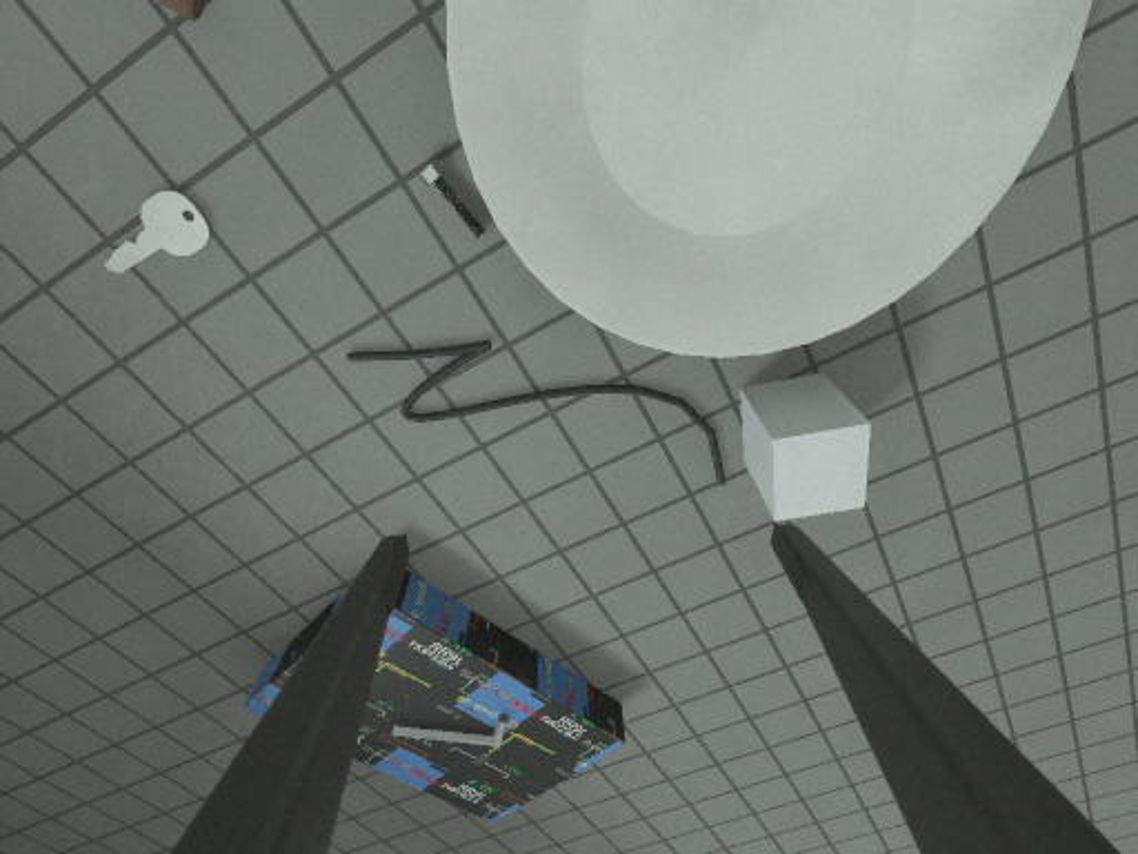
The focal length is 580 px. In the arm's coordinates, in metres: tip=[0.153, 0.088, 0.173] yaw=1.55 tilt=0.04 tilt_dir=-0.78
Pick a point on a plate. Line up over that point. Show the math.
Plate: pixel (747, 150)
Spot straight below the gripper: (577, 345)
Gap right in the picture ≈ 0.058 m
Gap up in the picture ≈ 0.073 m
Picture right, in the arm's axes = (cos(yaw), sin(yaw)) = (cos(1.55), sin(1.55)) = (0.021, 1.000)
Picture up, in the arm's axes = (-sin(yaw), cos(yaw)) = (-1.000, 0.021)
Move = gap right × picture right + gap up × picture up = 0.058 × (0.021, 1.000) + 0.073 × (-1.000, 0.021) = (-0.072, 0.060) m
New position = tip + move = (0.153, 0.088) + (-0.072, 0.060) = (0.081, 0.148) m
Length of the move = √((-0.072)² + 0.060²) = 0.094 m
Lined up before moving (within 0.02 m)? 0.094 ≥ 0.02, so no
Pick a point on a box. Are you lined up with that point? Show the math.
Box: pixel (465, 692)
Spot straight below the gripper: (577, 345)
Gap right in the picture ≈ -0.059 m
Gap up in the picture ≈ -0.185 m
Picture right, in the arm's axes = (cos(yaw), sin(yaw)) = (cos(1.55), sin(1.55)) = (0.021, 1.000)
Picture up, in the arm's axes = (-sin(yaw), cos(yaw)) = (-1.000, 0.021)
Move = gap right × picture right + gap up × picture up = -0.059 × (0.021, 1.000) + (-0.185) × (-1.000, 0.021) = (0.184, -0.063) m
New position = tip + move = (0.153, 0.088) + (0.184, -0.063) = (0.337, 0.025) m
Length of the move = √(0.184² + (-0.063)²) = 0.194 m
Lined up (within 0.02 m)? 0.194 ≥ 0.02, so no
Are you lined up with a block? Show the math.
Block: pixel (805, 445)
Spot straight below the gripper: (577, 345)
Gap right in the picture ≈ 0.083 m
Gap up in the picture ≈ -0.022 m
Picture right, in the arm's axes = (cos(yaw), sin(yaw)) = (cos(1.55), sin(1.55)) = (0.021, 1.000)
Picture up, in the arm's axes = (-sin(yaw), cos(yaw)) = (-1.000, 0.021)
Move = gap right × picture right + gap up × picture up = 0.083 × (0.021, 1.000) + (-0.022) × (-1.000, 0.021) = (0.024, 0.083) m
New position = tip + move = (0.153, 0.088) + (0.024, 0.083) = (0.177, 0.171) m
Length of the move = √(0.024² + 0.083²) = 0.086 m
Lined up (within 0.02 m)? 0.086 ≥ 0.02, so no
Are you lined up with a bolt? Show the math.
Bolt: pixel (434, 176)
Spot straight below the gripper: (577, 345)
Gap right in the picture ≈ -0.049 m
Gap up in the picture ≈ 0.066 m
Picture right, in the arm's axes = (cos(yaw), sin(yaw)) = (cos(1.55), sin(1.55)) = (0.021, 1.000)
Picture up, in the arm's axes = (-sin(yaw), cos(yaw)) = (-1.000, 0.021)
Move = gap right × picture right + gap up × picture up = -0.049 × (0.021, 1.000) + 0.066 × (-1.000, 0.021) = (-0.067, -0.048) m
New position = tip + move = (0.153, 0.088) + (-0.067, -0.048) = (0.086, 0.040) m
Length of the move = √((-0.067)² + (-0.048)²) = 0.082 m
Lined up (within 0.02 m)? 0.082 ≥ 0.02, so no
